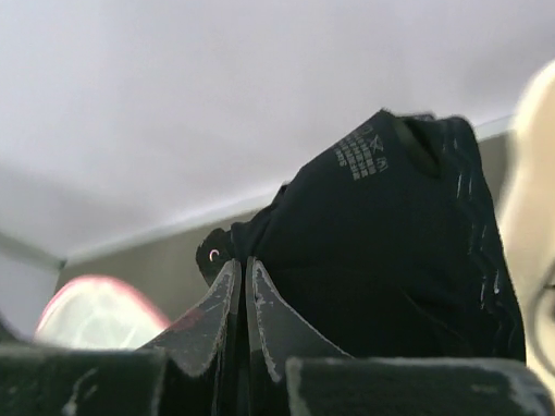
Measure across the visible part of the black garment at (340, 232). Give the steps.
Physical size ~ 11.1 cm
Endpoints: (230, 229), (498, 237)
Apparent size = sqrt((498 - 230)**2 + (237 - 229)**2) = 268 px
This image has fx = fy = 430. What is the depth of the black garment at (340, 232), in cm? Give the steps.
Distance = focal length * physical size / apparent size = 430 * 11.1 / 268 = 17.8 cm
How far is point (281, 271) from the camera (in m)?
0.155
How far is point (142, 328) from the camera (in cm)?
37.3
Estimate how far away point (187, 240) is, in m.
0.763
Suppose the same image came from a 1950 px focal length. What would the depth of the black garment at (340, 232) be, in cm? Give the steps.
Distance = focal length * physical size / apparent size = 1950 * 11.1 / 268 = 80.8 cm
